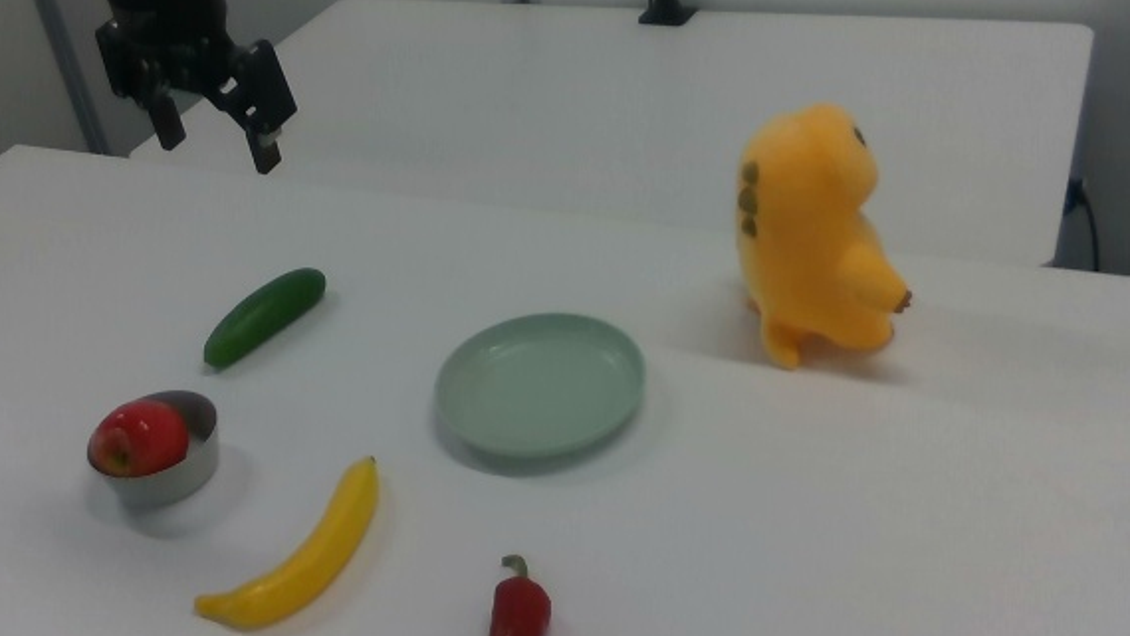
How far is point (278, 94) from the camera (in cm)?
84.5
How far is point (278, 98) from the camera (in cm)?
84.7
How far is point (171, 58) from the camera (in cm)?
84.6
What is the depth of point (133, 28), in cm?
80.2
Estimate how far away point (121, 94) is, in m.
0.898
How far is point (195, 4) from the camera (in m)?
0.798
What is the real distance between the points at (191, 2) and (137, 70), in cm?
13.2
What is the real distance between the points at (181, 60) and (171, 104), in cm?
7.9
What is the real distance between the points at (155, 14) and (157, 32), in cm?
1.3
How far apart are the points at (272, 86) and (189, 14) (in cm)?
7.3
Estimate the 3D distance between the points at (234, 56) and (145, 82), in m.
0.088
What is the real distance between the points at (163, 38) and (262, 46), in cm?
6.6
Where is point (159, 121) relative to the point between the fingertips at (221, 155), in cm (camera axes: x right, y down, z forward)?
-4.5, -2.5, -0.4
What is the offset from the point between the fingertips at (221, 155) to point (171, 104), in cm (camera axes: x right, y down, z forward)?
-3.8, -3.9, 0.3
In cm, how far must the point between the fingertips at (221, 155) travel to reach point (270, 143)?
6.2
